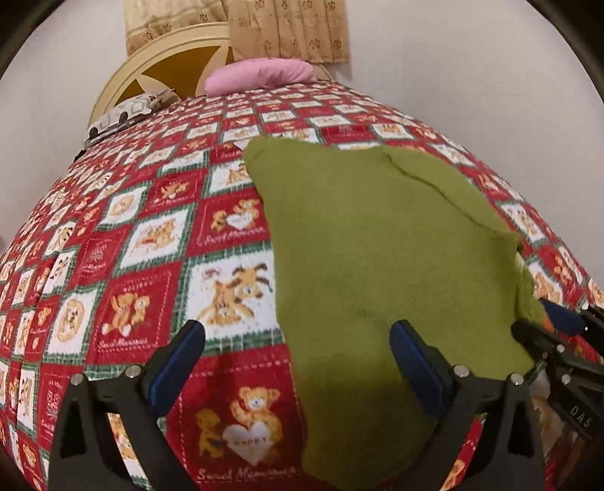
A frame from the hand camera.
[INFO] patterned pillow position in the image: <128, 113>
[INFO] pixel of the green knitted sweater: <377, 246>
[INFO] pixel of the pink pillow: <261, 76>
